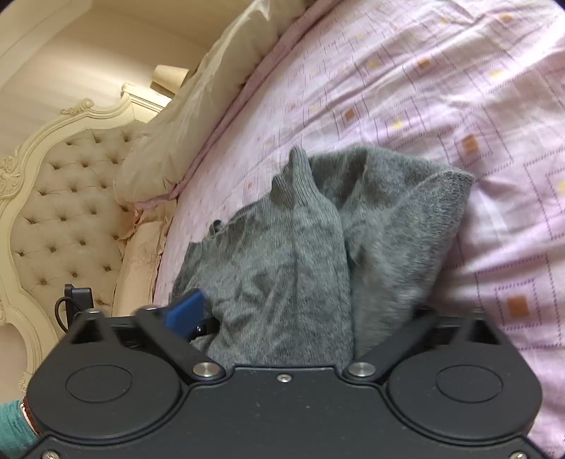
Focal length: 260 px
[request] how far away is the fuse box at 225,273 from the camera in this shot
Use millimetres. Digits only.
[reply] No fuse box visible.
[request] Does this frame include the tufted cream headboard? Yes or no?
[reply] Yes.
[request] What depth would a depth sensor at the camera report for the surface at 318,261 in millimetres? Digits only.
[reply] 128
